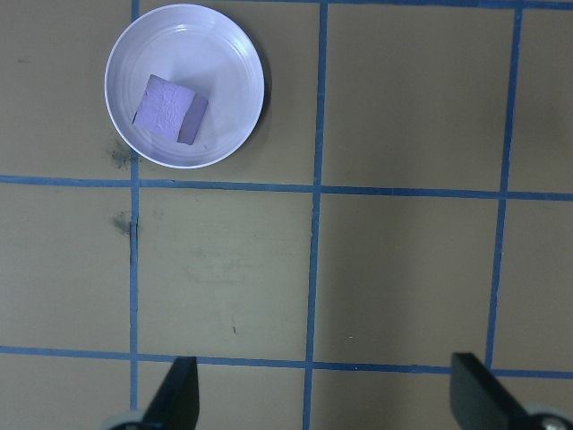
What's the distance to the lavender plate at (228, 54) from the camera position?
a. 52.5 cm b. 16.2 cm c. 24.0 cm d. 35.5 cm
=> a. 52.5 cm
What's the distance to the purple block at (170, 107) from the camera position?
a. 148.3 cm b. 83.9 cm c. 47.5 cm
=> c. 47.5 cm
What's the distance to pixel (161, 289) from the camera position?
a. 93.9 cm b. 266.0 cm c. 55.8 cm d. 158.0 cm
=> c. 55.8 cm
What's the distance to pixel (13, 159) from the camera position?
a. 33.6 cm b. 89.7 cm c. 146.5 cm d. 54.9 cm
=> d. 54.9 cm
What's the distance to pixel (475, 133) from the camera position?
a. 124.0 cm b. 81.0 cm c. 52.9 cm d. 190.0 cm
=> c. 52.9 cm
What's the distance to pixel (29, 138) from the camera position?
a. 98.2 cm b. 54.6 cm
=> b. 54.6 cm
